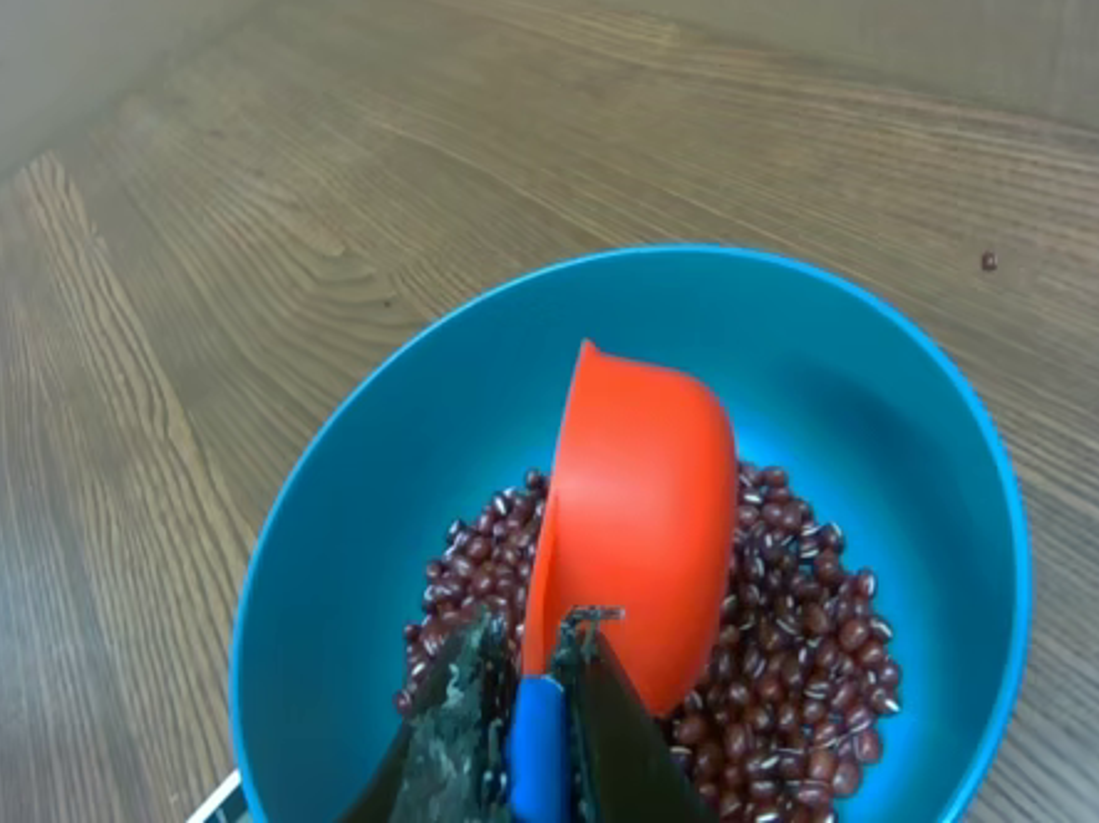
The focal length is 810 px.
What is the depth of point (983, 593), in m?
0.149
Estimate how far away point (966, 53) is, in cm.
35.9
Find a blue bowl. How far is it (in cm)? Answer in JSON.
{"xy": [849, 400], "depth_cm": 19.9}
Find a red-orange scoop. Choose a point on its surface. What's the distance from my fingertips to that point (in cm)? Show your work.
Where the fingertips would meet: at (552, 668), depth ~ 9.5 cm
Red-orange scoop: at (641, 509), depth ~ 11.6 cm
Forward = object depth - fingertip depth = 11.6 - 9.5 = 2.1 cm
Right of the fingertips ~ 1.3 cm
Down from the fingertips ~ -1.5 cm
Distance = sqrt(forward**2 + right**2 + down**2) = sqrt(2.1**2 + 1.3**2 + (-1.5)**2) = 2.9 cm
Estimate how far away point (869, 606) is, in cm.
19.5
